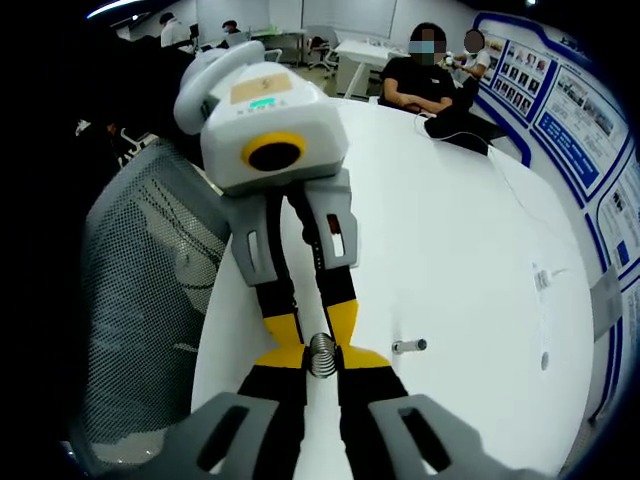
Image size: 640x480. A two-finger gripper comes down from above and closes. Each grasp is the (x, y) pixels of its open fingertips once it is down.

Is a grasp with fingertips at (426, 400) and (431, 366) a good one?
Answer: No

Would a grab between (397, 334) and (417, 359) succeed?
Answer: Yes

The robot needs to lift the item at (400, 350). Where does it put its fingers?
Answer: [[386, 343], [428, 349]]

